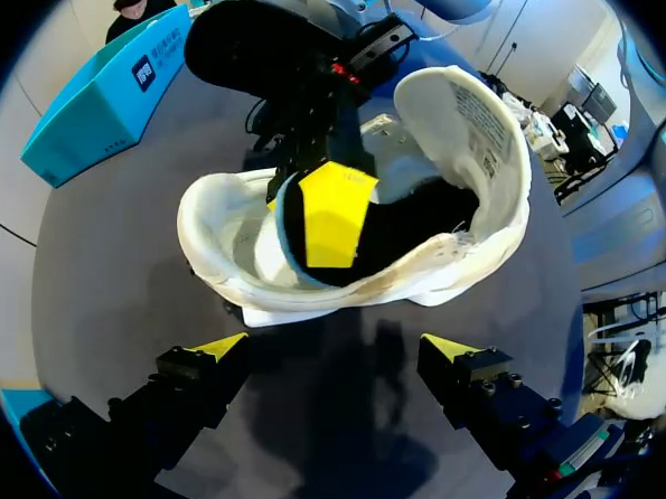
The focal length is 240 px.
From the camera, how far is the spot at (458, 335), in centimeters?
18.8 centimeters.
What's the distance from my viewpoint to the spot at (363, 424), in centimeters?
16.1 centimeters.
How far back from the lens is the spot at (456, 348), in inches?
3.1 inches.
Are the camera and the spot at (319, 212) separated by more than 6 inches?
No.
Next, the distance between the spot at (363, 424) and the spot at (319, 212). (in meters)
0.183 meters.
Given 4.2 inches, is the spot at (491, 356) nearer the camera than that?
Yes.
